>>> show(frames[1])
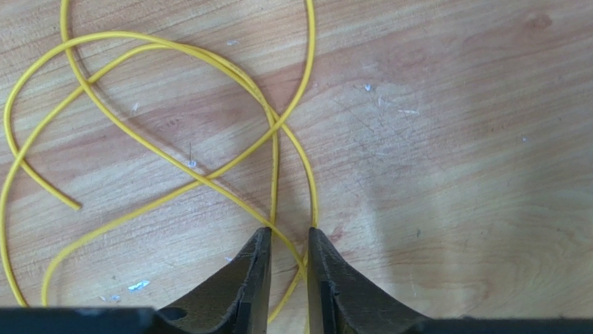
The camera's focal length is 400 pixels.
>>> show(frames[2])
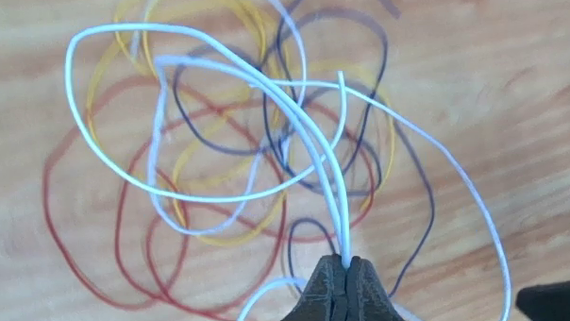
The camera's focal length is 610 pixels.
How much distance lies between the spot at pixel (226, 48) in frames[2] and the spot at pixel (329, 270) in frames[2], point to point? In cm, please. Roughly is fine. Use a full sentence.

The distance of the spot at pixel (226, 48) in frames[2] from the spot at pixel (329, 270) in frames[2] is about 29cm.

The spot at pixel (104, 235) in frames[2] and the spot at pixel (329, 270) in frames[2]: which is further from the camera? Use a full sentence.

Of the two, the spot at pixel (104, 235) in frames[2] and the spot at pixel (329, 270) in frames[2], the farther is the spot at pixel (104, 235) in frames[2].

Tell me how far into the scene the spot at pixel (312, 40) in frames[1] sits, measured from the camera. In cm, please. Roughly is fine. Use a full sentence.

The range from the camera to the spot at pixel (312, 40) in frames[1] is 14cm.

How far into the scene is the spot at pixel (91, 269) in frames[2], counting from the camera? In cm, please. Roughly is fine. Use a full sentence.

From where the picture was taken, the spot at pixel (91, 269) in frames[2] is about 38cm away.

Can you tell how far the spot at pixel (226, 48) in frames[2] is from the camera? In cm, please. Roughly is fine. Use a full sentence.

The spot at pixel (226, 48) in frames[2] is at a depth of 41cm.

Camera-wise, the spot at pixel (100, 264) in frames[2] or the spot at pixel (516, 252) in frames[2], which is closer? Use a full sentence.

Looking at the spot at pixel (100, 264) in frames[2] and the spot at pixel (516, 252) in frames[2], what sits nearer the lens is the spot at pixel (100, 264) in frames[2].

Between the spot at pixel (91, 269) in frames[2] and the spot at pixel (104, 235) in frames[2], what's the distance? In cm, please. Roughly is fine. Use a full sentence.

The straight-line distance between the spot at pixel (91, 269) in frames[2] and the spot at pixel (104, 235) in frames[2] is 2cm.

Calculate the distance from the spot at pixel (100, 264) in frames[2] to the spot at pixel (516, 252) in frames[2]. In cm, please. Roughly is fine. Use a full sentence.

The spot at pixel (100, 264) in frames[2] and the spot at pixel (516, 252) in frames[2] are 29cm apart.

